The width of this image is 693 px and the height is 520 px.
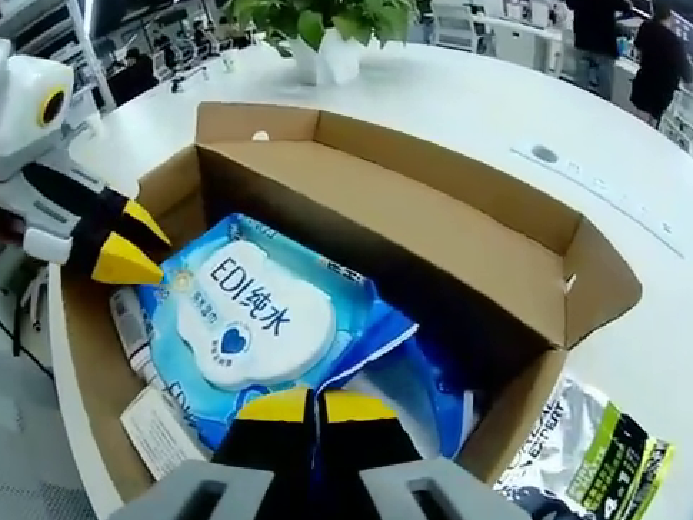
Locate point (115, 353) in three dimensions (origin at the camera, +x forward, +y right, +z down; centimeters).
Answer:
(15.0, -15.3, 6.4)

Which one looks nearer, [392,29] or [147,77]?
[392,29]

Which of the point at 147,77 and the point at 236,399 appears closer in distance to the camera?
the point at 236,399

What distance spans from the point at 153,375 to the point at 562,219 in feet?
1.037

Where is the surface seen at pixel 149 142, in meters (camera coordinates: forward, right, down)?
(0.514, -0.421, -0.259)

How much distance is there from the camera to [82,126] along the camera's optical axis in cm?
129.9

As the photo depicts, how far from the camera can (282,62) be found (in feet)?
2.692

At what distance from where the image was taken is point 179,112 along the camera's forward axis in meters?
0.622

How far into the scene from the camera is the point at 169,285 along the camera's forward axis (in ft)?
0.596

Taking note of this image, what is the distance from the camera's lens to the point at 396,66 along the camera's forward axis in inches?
24.48

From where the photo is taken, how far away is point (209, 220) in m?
0.272

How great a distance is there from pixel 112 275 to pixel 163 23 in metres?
6.730

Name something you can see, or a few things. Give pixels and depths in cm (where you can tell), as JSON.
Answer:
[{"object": "potted plant", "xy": [327, 5], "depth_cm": 39.0}, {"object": "small white carton", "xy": [165, 425], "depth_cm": 10.2}, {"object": "white tube", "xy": [135, 332], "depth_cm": 17.3}, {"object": "dark-and-green packet", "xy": [586, 469]}, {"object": "brown shoe box", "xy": [429, 169], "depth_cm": 26.0}]

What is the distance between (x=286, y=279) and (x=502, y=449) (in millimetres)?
131

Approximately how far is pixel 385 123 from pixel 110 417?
438 mm

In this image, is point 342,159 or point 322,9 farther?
point 322,9

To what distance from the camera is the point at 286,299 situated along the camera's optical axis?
15.1 centimetres

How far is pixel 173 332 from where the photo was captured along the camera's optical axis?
15.9cm
